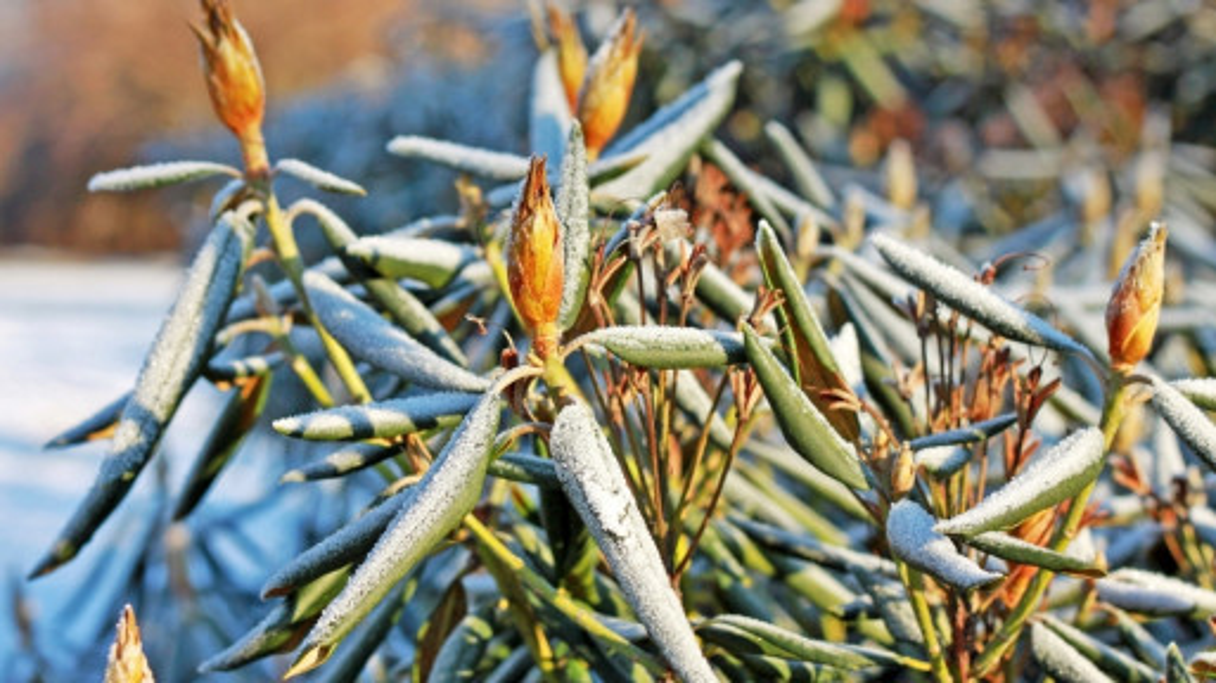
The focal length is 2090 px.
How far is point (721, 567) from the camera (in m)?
0.500
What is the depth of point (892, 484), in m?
0.412
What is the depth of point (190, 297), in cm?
45.3
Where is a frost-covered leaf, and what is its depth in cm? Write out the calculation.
Location: (162, 380)
Opposite edges: (39, 575), (242, 219)
Size in the image = √((242 − 39)² + (575 − 219)²) = 410 px
Real size ≈ 8.8 cm
Depth = focal length × real size ÷ size in the image = 2090 × 8.8 ÷ 410 = 44.9 cm
